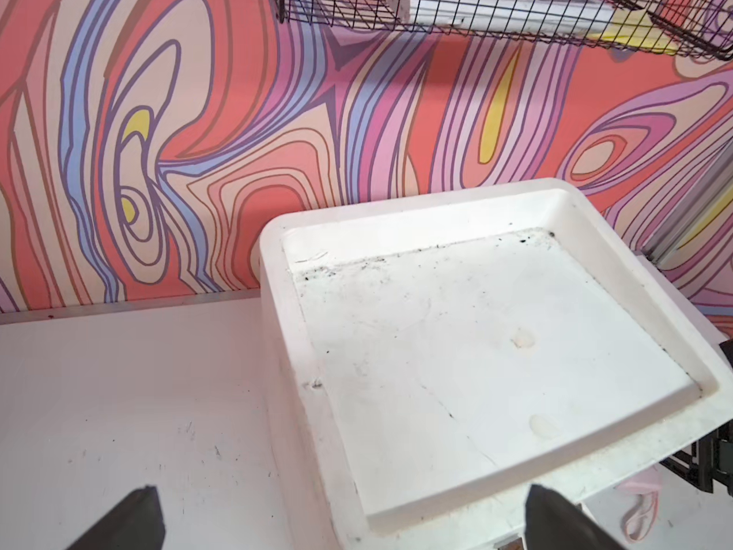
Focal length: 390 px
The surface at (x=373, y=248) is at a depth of 288 millimetres.
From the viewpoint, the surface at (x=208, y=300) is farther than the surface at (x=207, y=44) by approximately 176 millimetres.
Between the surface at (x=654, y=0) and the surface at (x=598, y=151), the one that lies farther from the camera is the surface at (x=598, y=151).
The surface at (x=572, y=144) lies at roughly 604 millimetres from the camera.
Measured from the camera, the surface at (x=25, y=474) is 363 millimetres away.
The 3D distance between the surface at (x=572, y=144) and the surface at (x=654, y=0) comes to 168 millimetres.
